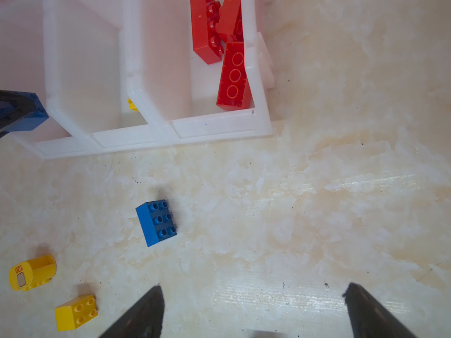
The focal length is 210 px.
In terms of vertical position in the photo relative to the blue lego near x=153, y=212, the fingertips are further down.
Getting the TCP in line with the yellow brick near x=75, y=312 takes 26 cm left and 21 cm down.
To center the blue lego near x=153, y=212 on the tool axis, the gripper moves 12 cm left and 6 cm down.
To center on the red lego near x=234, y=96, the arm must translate left.
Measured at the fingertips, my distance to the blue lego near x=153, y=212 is 20 cm.
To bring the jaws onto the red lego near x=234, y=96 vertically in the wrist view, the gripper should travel 6 cm up.
